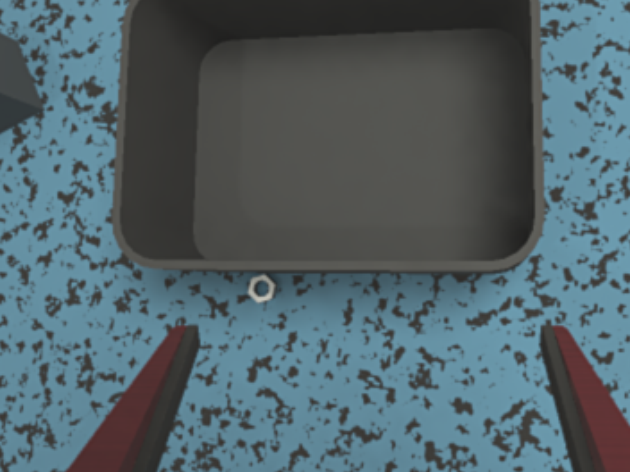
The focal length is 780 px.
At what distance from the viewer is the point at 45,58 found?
342mm

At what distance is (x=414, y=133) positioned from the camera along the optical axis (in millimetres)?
299

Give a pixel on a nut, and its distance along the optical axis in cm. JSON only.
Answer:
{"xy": [255, 288], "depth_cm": 31.0}

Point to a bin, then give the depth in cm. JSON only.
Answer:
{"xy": [332, 120], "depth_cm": 30.7}

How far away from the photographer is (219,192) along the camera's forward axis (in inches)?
12.46

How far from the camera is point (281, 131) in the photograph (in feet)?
1.024
